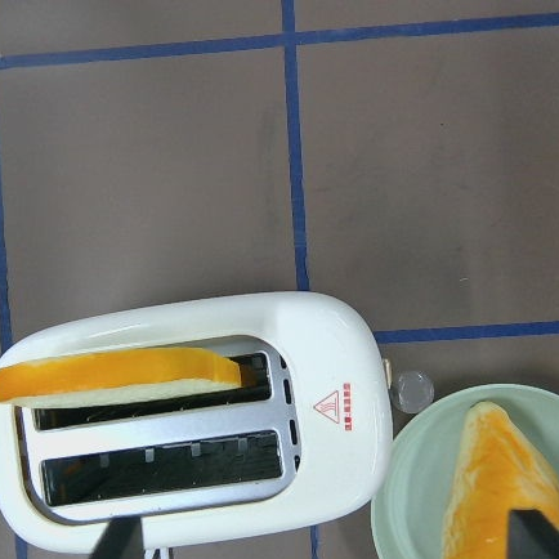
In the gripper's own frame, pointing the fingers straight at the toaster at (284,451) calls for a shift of 9 mm left and 36 mm down.
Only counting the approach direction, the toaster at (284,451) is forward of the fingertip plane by 157 mm.
